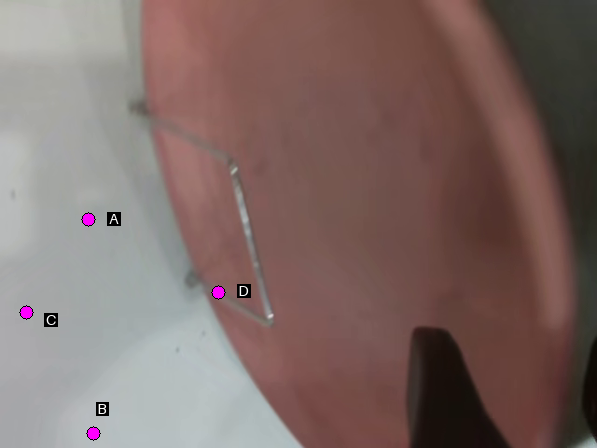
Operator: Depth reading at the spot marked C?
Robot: Approximately 0.257m
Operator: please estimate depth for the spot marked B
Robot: Approximately 0.281m
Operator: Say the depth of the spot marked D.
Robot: Approximately 0.286m
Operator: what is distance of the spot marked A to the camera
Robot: Approximately 0.261m
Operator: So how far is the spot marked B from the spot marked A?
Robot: Approximately 0.107m
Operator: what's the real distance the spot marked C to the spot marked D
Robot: Approximately 0.087m
